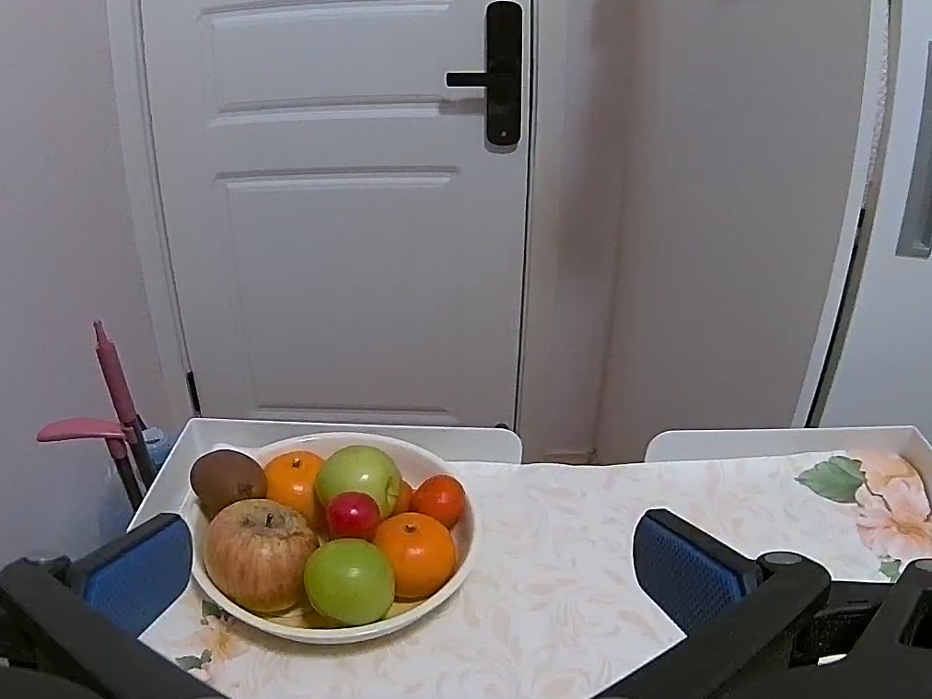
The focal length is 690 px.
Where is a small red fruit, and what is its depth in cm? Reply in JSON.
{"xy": [354, 515], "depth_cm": 39.7}
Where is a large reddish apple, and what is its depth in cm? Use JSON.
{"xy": [262, 553], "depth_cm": 38.3}
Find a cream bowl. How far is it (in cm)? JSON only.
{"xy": [457, 567], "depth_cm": 42.9}
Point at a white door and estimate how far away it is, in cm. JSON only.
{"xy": [349, 93], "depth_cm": 124.7}
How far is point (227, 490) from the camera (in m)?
0.43
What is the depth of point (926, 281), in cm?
52.4
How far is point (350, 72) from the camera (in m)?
1.23
